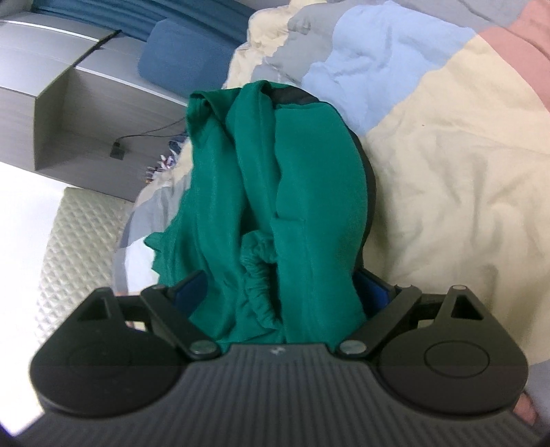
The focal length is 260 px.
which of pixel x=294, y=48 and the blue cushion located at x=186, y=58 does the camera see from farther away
blue cushion located at x=186, y=58
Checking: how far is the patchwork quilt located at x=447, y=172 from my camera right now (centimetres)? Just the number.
14.2
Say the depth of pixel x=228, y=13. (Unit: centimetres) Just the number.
149.1
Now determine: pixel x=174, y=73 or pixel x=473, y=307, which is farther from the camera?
pixel x=174, y=73
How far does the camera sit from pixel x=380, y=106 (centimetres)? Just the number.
20.9
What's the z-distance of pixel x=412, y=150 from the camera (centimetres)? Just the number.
17.0
